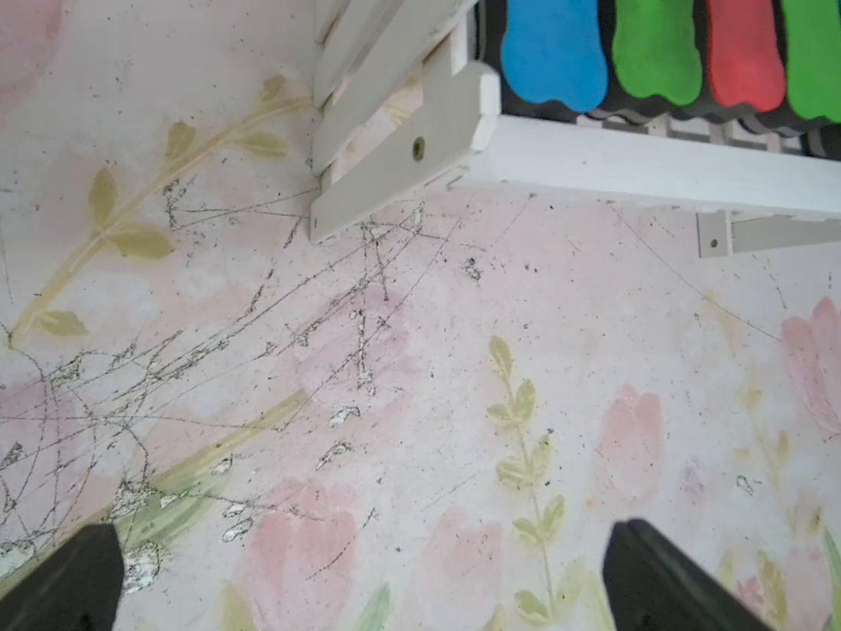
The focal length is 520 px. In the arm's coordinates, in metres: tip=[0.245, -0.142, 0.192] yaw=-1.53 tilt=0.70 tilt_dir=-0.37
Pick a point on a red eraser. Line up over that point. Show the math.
Red eraser: pixel (742, 57)
Spot straight below the gripper: (254, 424)
Gap right in the image: about 0.146 m
Gap up in the image: about 0.128 m
Image right, in the arm's axes = (cos(yaw), sin(yaw)) = (cos(-1.53), sin(-1.53)) = (0.041, -0.999)
Image up, in the arm's axes = (-sin(yaw), cos(yaw)) = (0.999, 0.041)
Move = gap right * image right + gap up * image up = 0.146 * (0.041, -0.999) + 0.128 * (0.999, 0.041) = (0.134, -0.141) m
New position = tip + move = (0.245, -0.142) + (0.134, -0.141) = (0.379, -0.283) m
Distance to move = sqrt(0.134^2 + (-0.141)^2) = 0.195 m
Lined up to begin with (within 0.02 m)? 0.195 >= 0.02, so no
